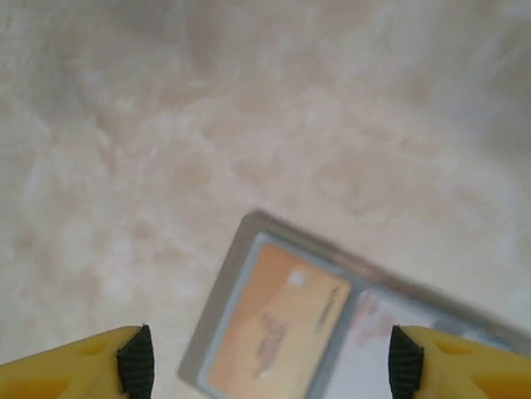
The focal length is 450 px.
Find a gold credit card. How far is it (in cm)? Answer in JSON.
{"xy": [285, 315], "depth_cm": 23.5}
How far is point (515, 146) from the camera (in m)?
0.212
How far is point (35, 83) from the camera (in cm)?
37.7
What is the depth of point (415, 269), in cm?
22.1
